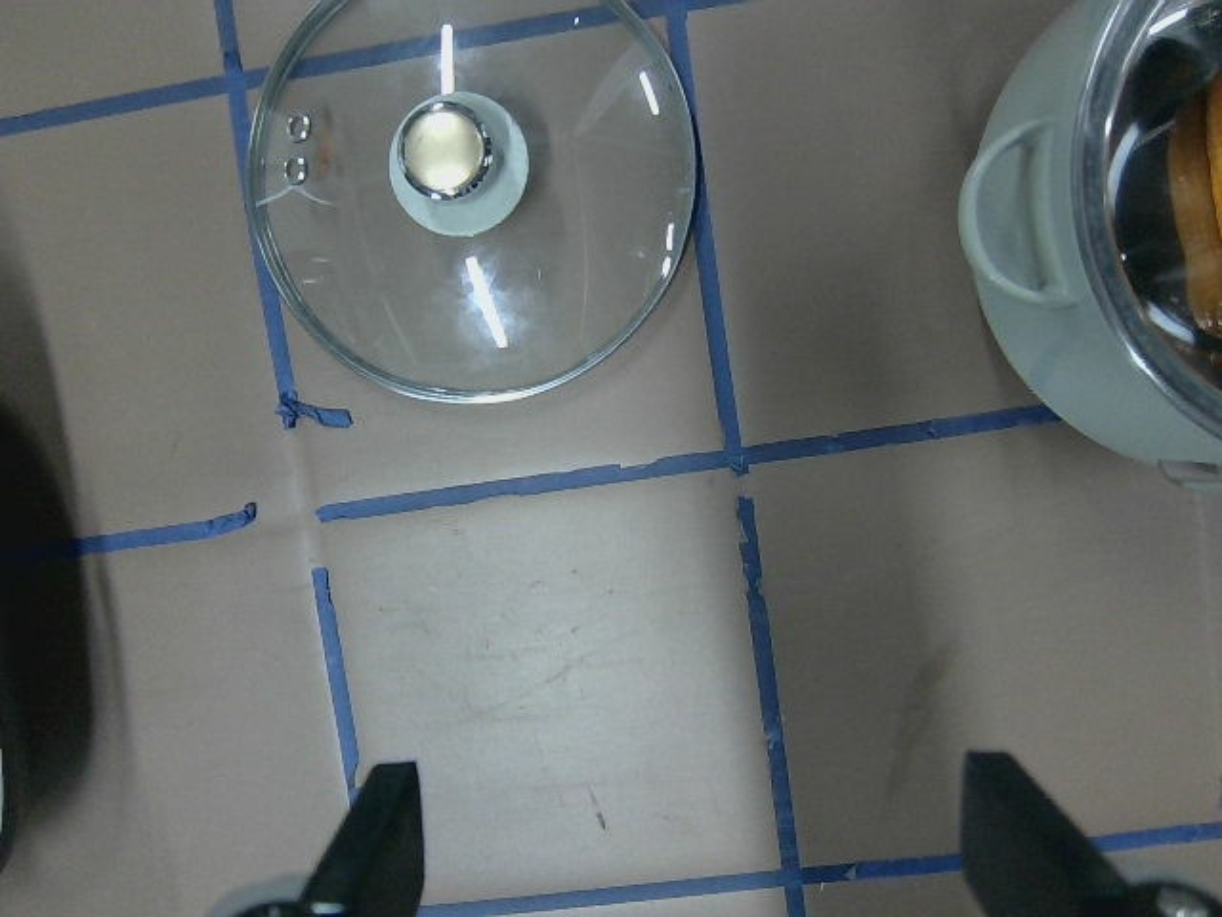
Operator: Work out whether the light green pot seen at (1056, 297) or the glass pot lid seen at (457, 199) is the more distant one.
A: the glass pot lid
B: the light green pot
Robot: A
